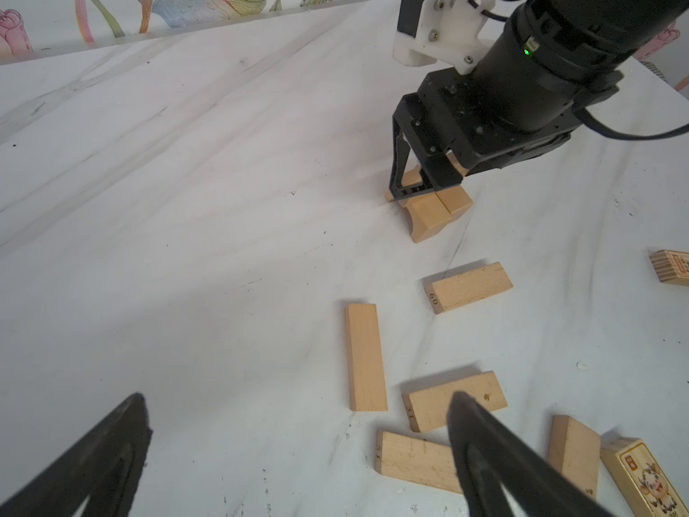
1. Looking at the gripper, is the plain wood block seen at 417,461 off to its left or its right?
right
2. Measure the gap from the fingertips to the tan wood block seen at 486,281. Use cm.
approximately 25.2 cm
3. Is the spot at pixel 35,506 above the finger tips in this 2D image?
no
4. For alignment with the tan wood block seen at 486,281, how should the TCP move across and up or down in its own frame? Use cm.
right by 17.4 cm, down by 7.1 cm
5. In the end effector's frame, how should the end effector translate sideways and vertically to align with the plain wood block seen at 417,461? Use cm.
right by 8.4 cm, down by 13.9 cm
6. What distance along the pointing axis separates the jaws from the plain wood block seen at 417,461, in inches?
approximately 2.5 in
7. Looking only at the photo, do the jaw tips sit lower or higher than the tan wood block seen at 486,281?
lower
